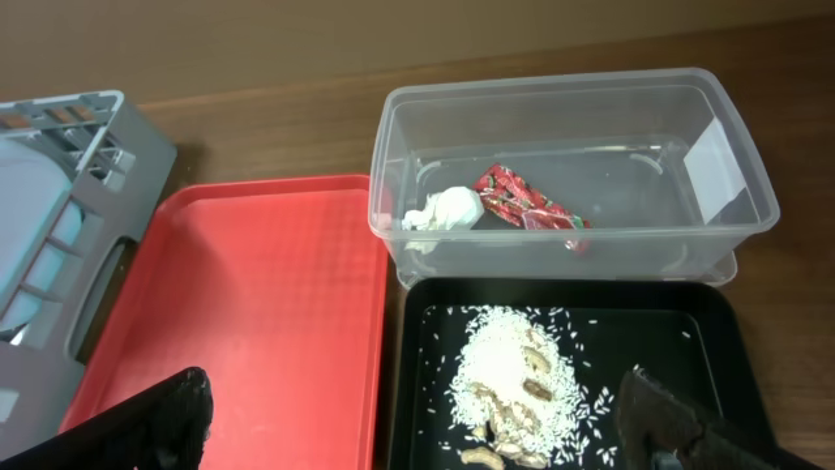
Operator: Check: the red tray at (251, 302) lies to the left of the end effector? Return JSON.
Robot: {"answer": true}
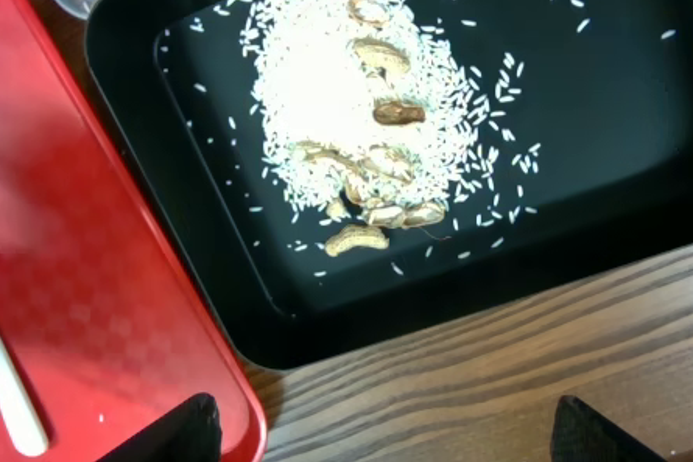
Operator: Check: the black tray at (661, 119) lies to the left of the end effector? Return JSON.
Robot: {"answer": false}
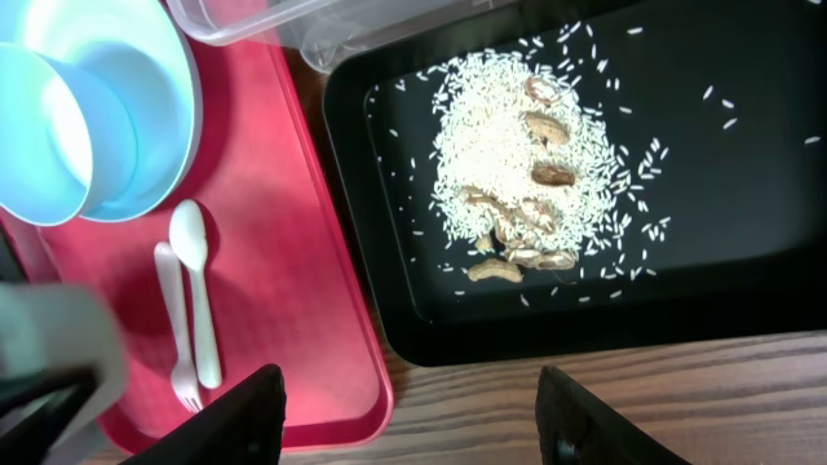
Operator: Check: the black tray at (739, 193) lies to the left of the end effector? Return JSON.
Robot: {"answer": false}
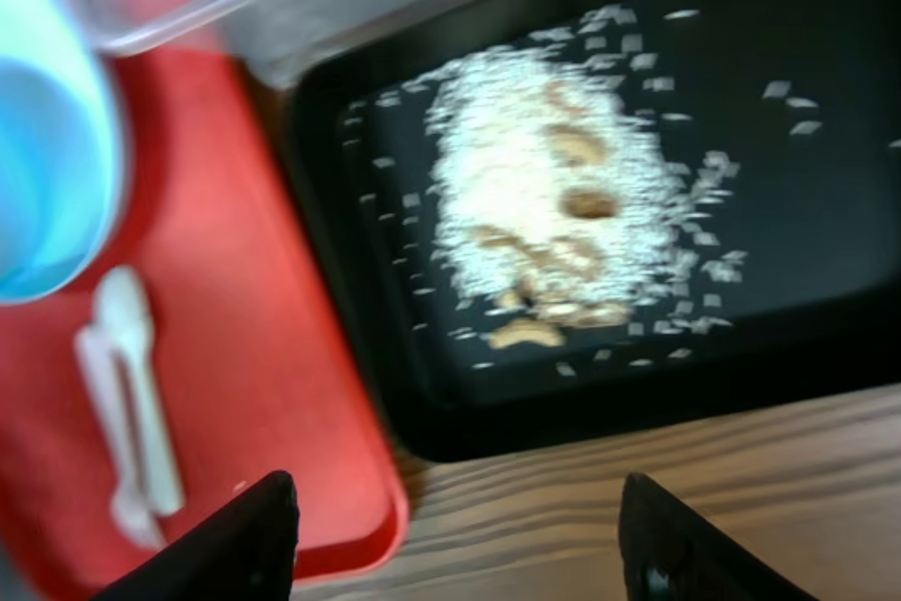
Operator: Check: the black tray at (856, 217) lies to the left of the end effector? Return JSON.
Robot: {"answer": false}
